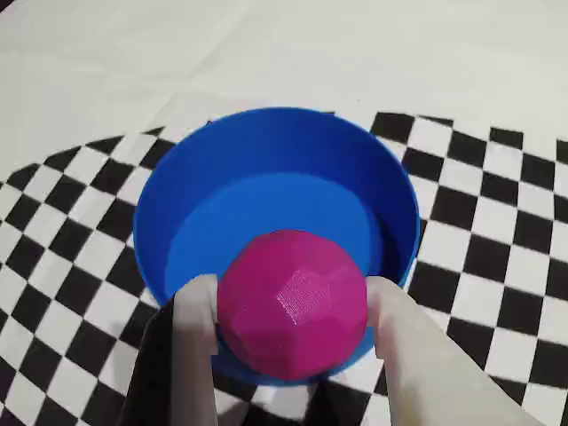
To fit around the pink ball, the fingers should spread 3.6 cm.
